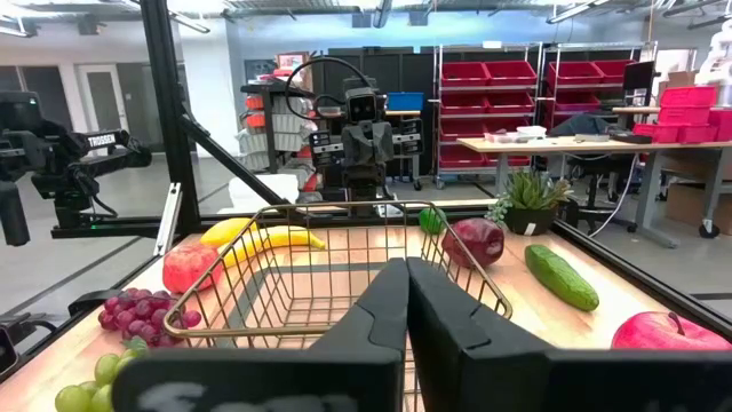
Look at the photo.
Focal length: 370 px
As for the spot at column 523, row 188 and the spot at column 670, row 263, the farther away is the spot at column 670, row 263.
From the viewpoint of this photo, the spot at column 63, row 183 is 72.2 cm away.
The distance between the camera and the spot at column 124, row 101 comes out to 485.5 cm.
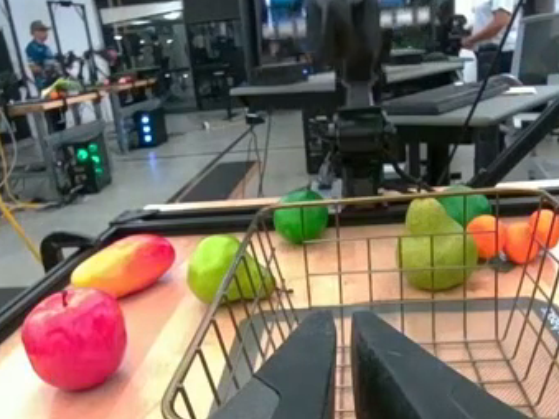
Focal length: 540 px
As for the spot at column 172, row 55 and the spot at column 540, row 35, the farther away is the spot at column 172, row 55.
From the viewpoint of this photo, the spot at column 147, row 258 is 59.8 cm away.
The distance between the camera and the spot at column 15, row 334 comes out to 53.1 cm.
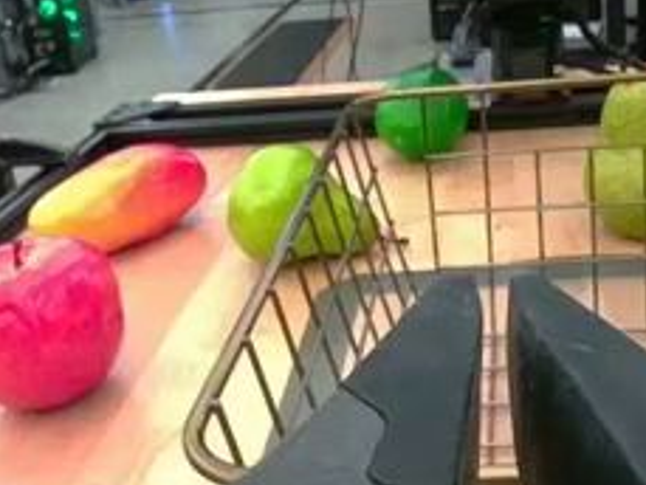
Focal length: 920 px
As for the spot at column 21, row 54 and the spot at column 23, row 150, the farther away is the spot at column 21, row 54.
From the viewpoint of this photo, the spot at column 376, row 21 is 459.5 cm away.
The distance between the camera and the spot at column 289, row 376 comes out to 44.5 cm.
